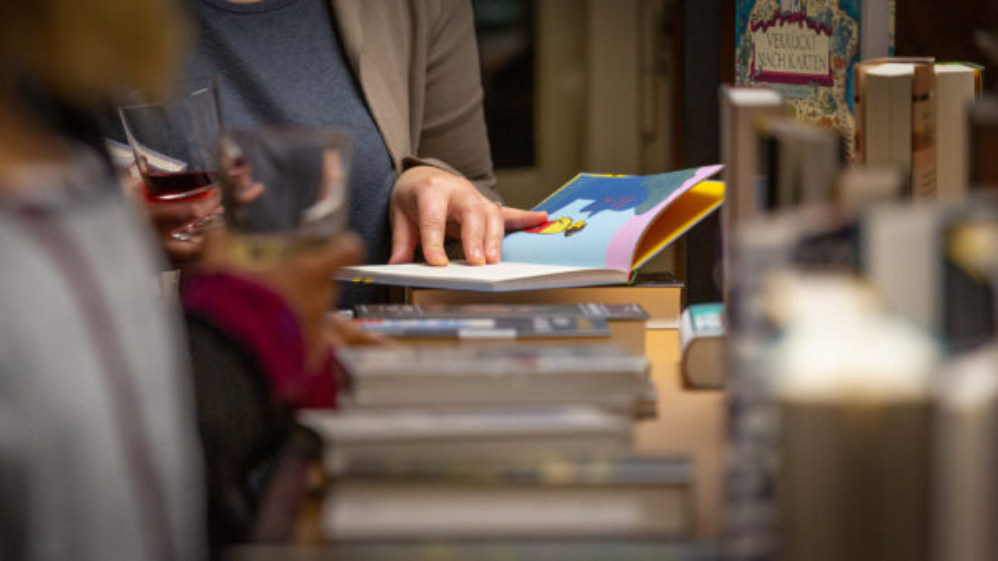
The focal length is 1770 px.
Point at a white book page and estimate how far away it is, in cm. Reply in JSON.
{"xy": [476, 275], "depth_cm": 148.4}
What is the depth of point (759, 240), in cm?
89.6
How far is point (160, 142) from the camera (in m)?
1.307
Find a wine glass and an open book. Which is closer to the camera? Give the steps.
Wine glass: pixel (178, 148), depth ~ 130.3 cm
Open book: pixel (578, 235), depth ~ 157.5 cm
Depths: 130.3 < 157.5
Closer to the camera: wine glass
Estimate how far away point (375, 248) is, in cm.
194.8
